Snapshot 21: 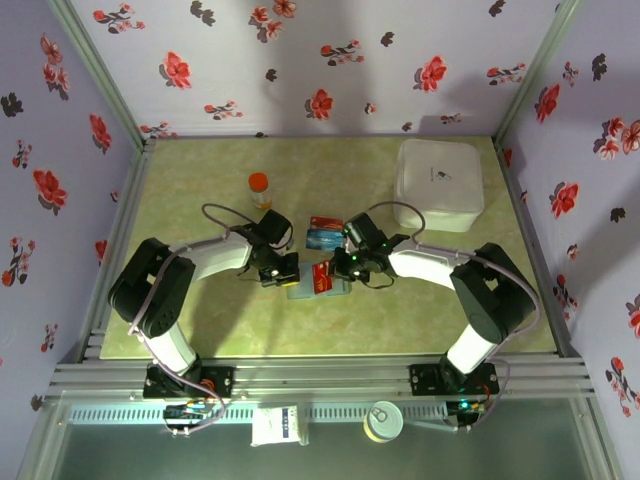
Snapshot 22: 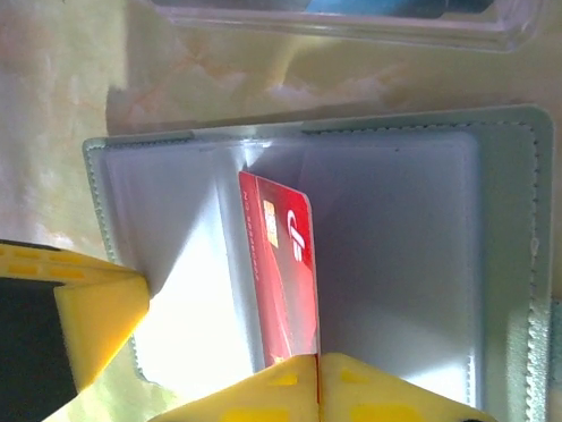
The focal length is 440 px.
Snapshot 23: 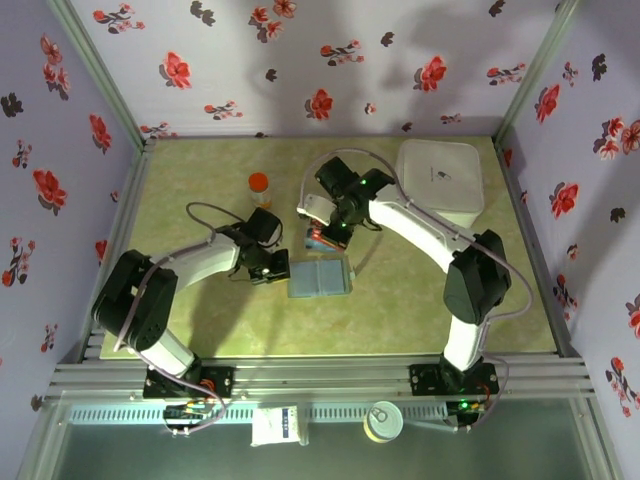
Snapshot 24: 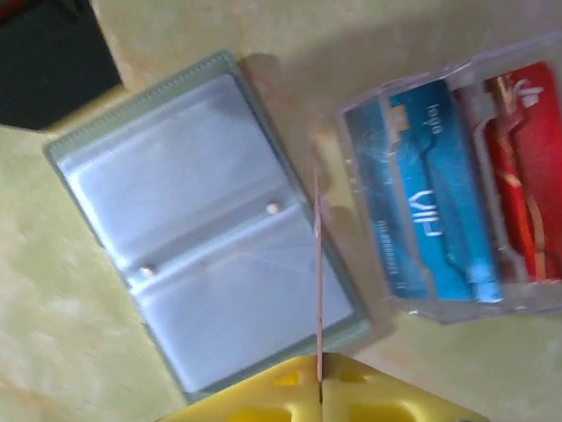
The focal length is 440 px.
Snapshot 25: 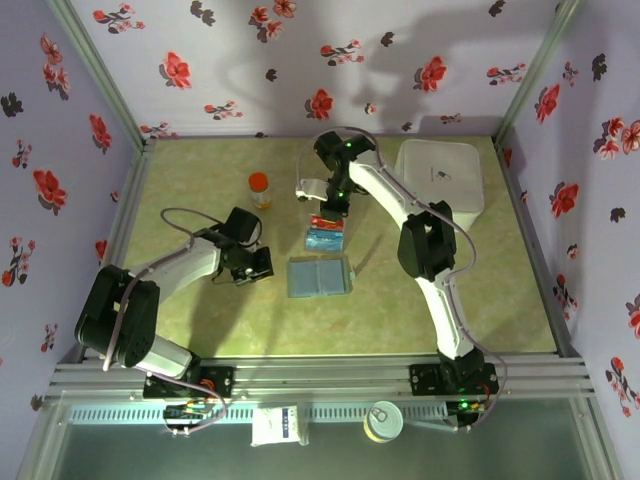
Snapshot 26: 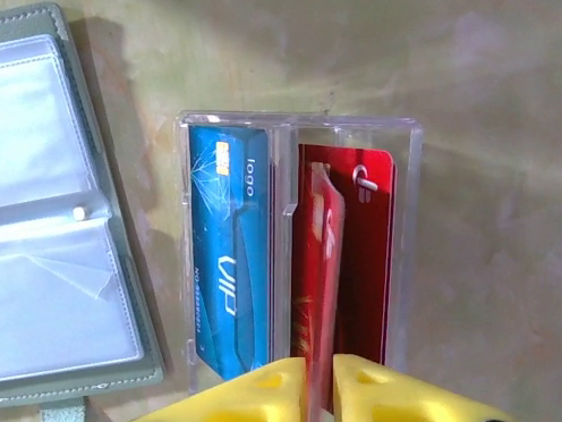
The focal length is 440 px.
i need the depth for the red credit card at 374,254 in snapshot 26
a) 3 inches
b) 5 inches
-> b
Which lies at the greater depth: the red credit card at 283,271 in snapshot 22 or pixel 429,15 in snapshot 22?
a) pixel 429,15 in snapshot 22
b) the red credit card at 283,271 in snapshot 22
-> b
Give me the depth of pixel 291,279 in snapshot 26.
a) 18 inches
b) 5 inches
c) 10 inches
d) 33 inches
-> b
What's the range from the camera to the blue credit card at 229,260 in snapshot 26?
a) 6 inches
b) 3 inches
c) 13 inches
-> a
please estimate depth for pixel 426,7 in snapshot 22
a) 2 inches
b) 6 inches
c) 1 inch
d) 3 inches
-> d
